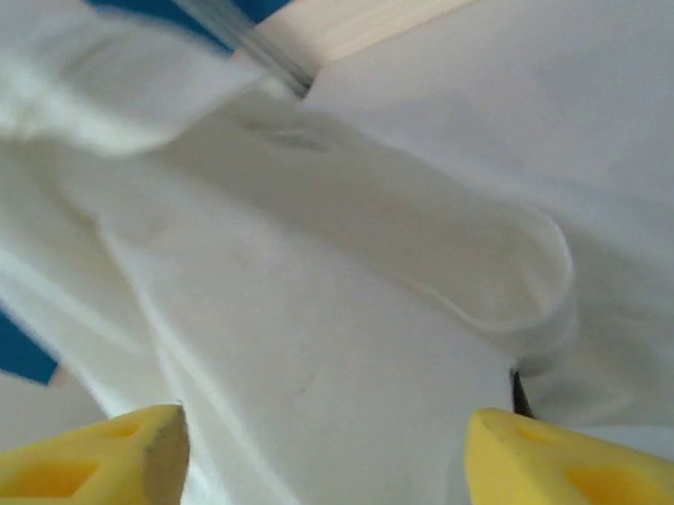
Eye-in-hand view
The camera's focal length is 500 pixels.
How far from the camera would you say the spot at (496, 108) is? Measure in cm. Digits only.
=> 50.1
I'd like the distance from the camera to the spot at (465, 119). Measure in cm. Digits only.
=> 52.8
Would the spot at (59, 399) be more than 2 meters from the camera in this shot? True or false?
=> False
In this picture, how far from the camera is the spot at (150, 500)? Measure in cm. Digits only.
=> 7.6
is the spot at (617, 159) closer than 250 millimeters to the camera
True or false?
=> False
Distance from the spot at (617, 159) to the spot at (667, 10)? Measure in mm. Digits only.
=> 143
